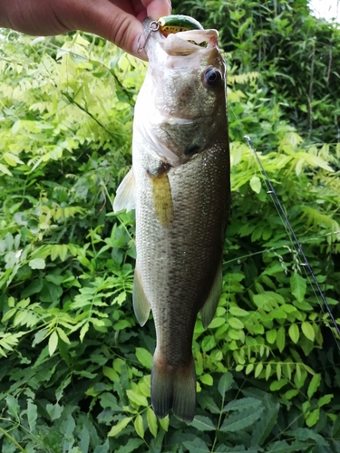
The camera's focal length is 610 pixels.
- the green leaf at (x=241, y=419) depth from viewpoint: 703 mm
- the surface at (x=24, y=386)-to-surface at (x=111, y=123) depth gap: 167 mm
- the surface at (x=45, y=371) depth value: 775 mm
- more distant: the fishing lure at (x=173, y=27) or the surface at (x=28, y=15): the surface at (x=28, y=15)
